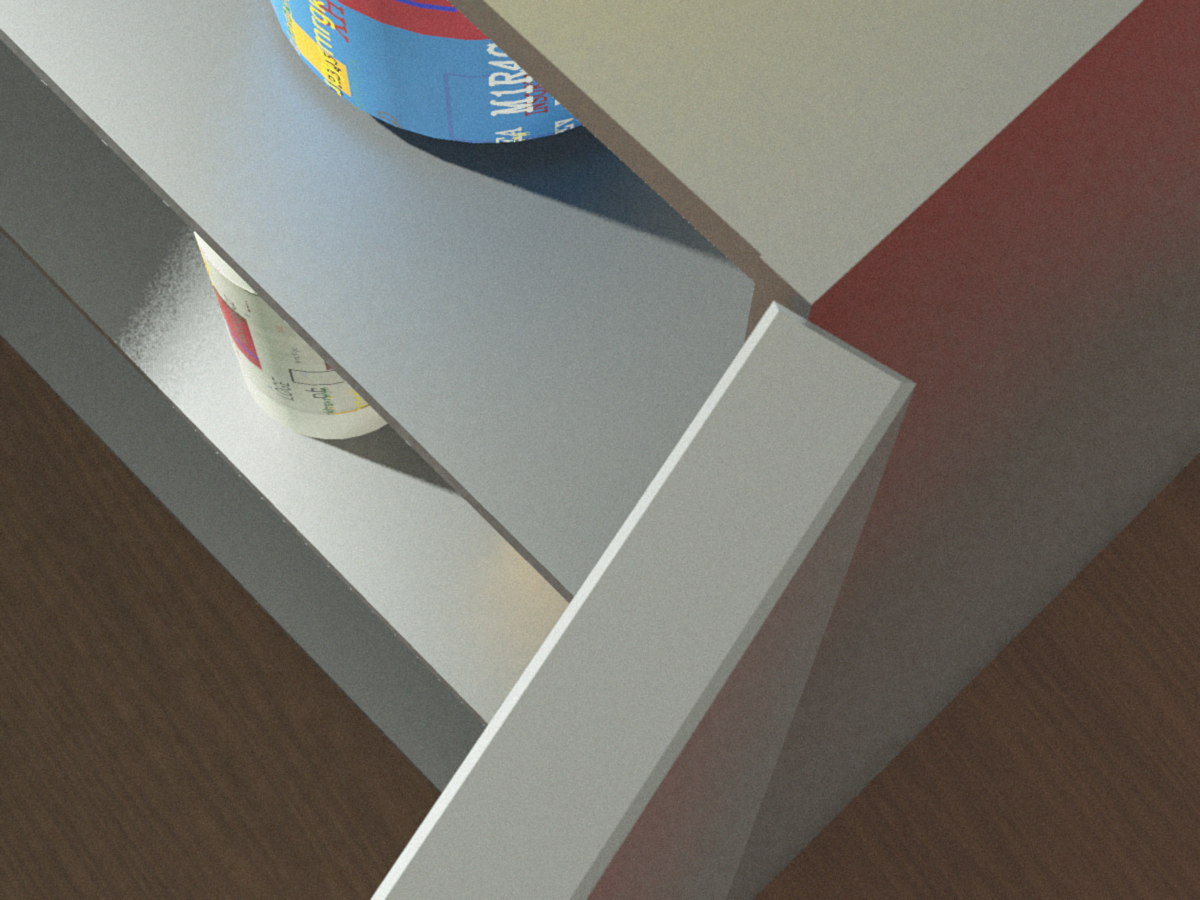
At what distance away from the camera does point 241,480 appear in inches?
26.77

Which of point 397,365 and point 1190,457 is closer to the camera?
point 397,365

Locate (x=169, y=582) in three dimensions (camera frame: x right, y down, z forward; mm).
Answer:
(-123, 38, 675)

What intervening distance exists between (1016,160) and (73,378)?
509 millimetres

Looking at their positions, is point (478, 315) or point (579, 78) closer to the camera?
point (579, 78)

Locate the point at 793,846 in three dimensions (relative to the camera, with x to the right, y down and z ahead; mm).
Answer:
(51, 104, 617)

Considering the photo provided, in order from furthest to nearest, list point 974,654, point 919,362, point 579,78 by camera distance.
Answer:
point 974,654
point 919,362
point 579,78

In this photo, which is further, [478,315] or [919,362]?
[478,315]

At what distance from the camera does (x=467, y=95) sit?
35.5 cm

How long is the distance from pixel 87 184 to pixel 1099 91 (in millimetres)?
360

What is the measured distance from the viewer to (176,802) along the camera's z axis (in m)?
0.65

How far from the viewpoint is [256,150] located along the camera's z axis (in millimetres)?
375

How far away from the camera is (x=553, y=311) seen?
1.201 ft

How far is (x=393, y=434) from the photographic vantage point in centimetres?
52.2

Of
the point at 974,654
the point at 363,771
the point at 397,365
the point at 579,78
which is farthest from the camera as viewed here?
the point at 363,771

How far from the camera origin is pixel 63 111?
21.61 inches

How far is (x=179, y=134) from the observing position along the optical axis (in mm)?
376

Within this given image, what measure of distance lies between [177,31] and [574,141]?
6.7 centimetres

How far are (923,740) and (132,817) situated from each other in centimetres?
22.1

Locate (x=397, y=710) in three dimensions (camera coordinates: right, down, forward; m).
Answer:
(-0.056, 0.072, 0.657)

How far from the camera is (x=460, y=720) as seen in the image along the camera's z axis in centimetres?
65.6

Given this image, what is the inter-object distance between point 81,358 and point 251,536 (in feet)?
0.25

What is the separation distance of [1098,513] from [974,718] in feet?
0.35
